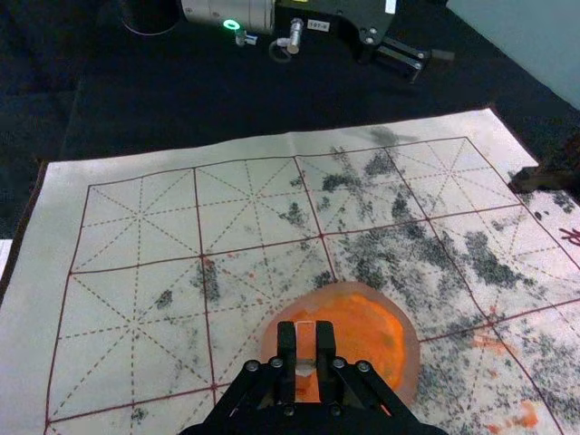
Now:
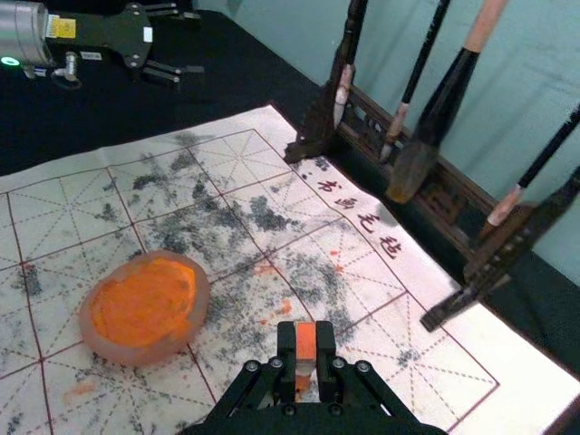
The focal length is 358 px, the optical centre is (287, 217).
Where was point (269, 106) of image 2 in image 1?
[487, 110]
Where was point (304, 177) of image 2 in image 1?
[538, 216]
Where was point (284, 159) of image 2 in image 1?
[508, 185]
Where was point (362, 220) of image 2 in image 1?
out of view
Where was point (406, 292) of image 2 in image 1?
out of view
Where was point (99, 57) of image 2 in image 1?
[326, 28]
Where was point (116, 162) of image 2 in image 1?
[304, 152]
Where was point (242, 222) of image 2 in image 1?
[455, 264]
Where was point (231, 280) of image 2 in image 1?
[442, 346]
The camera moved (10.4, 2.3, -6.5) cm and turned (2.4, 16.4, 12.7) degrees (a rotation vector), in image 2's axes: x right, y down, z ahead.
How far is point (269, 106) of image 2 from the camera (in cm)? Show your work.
In image 1: (487, 110)
Lens distortion: small
Without the rotation = (487, 110) rotated by (-2.4, -16.4, -12.7) degrees = (345, 109)
Disparity in x = 345 - 269 = 76 px
Pixels from centre = 345 - 287 = 58 px
Depth = (focal length × move right - pixels from centre × move ahead) / disparity = (358 × 10.4 - 58 × (-6.5)) / 76 = (3723.2 - (-377)) / 76 = 4100.2 / 76 = 53.9 cm
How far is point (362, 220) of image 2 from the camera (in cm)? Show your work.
In image 1: out of view, so can't triangulate
Estimated depth ≈ 38.4 cm
